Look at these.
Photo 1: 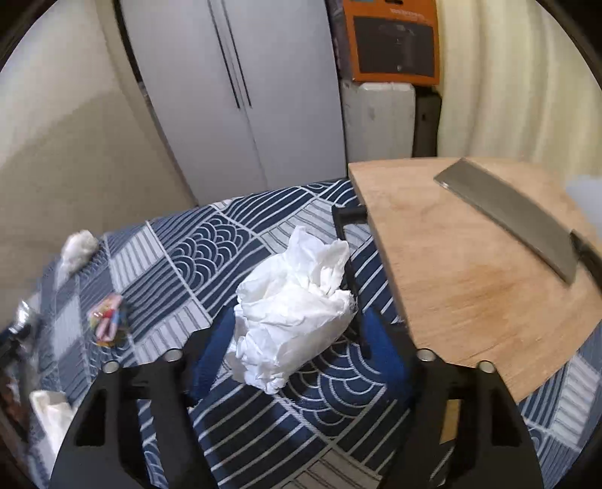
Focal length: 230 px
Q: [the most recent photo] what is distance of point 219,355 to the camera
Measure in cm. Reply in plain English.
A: The scene depth at point 219,355 is 9.0cm.
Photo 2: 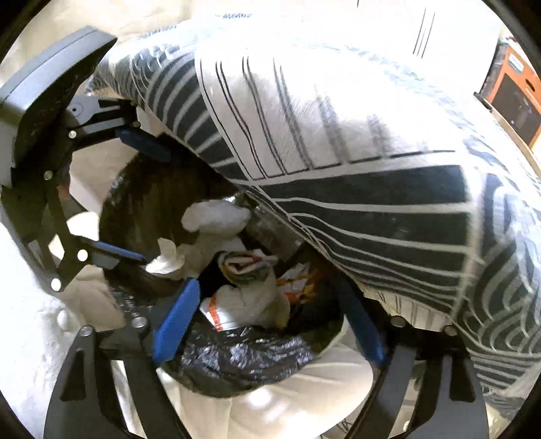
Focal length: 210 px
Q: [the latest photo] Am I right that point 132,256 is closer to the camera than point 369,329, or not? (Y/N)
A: N.
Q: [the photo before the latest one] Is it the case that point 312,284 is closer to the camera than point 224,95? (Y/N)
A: Y.
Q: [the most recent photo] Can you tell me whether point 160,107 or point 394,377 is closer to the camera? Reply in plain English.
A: Of the two, point 160,107 and point 394,377, the one nearest the camera is point 394,377.
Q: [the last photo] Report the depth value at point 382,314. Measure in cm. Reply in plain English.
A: The photo places point 382,314 at a depth of 7.2cm.
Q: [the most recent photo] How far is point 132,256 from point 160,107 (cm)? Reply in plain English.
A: The vector from point 132,256 to point 160,107 has a length of 9.2cm.
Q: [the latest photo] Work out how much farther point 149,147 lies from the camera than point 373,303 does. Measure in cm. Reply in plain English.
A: Point 149,147 is more remote from the camera than point 373,303 by 6.6cm.
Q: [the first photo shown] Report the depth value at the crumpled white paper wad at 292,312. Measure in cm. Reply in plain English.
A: Relative to the camera, the crumpled white paper wad at 292,312 sits at a depth of 10.0cm.
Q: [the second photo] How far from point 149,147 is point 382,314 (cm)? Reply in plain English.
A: The vector from point 382,314 to point 149,147 has a length of 19.0cm.
